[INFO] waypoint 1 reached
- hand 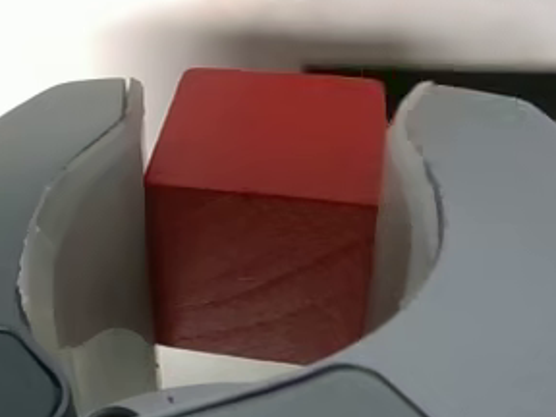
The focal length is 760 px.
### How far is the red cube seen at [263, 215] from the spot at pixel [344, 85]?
Straight line: 38 millimetres.

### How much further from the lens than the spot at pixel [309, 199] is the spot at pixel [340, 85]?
The spot at pixel [340, 85] is 27 millimetres farther back.

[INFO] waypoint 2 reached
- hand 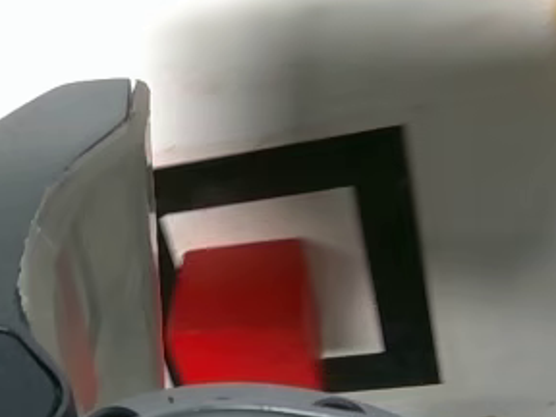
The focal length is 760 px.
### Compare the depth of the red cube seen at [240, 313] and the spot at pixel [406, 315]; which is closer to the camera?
I'd say the red cube seen at [240, 313].

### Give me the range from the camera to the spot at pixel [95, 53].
215 millimetres or so.

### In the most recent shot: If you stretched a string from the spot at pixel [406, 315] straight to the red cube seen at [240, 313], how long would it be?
They're about 70 millimetres apart.

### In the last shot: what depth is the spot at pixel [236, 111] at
Around 225 millimetres.

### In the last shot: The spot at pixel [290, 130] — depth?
Close to 229 millimetres.

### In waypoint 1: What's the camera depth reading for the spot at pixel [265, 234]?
123 millimetres from the camera.

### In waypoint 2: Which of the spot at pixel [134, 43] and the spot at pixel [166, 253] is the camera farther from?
The spot at pixel [166, 253].

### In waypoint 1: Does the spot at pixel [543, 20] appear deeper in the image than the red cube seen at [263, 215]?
yes

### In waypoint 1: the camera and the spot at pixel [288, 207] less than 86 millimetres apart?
no

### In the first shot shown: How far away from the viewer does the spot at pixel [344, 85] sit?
I'd say 147 millimetres.

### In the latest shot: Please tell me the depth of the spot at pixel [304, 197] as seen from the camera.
Depth: 242 millimetres.

